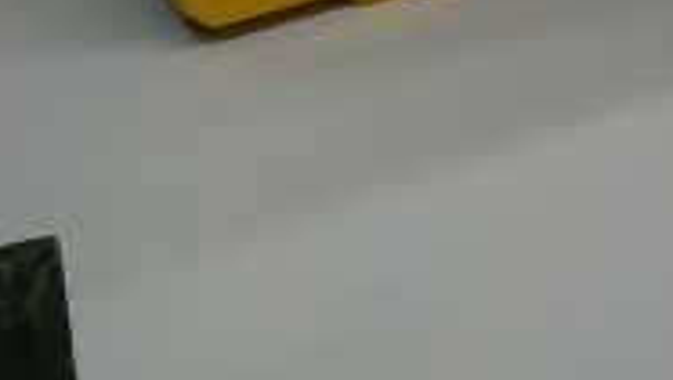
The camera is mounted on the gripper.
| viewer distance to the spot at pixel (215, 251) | 0.247 m. |
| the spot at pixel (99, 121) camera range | 0.307 m. |
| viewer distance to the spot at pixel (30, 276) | 0.083 m. |
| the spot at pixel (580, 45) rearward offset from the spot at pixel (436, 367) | 0.114 m. |
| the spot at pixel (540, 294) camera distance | 0.220 m. |
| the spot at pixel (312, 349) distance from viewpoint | 0.213 m. |
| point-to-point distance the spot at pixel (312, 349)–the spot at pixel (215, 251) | 0.052 m. |
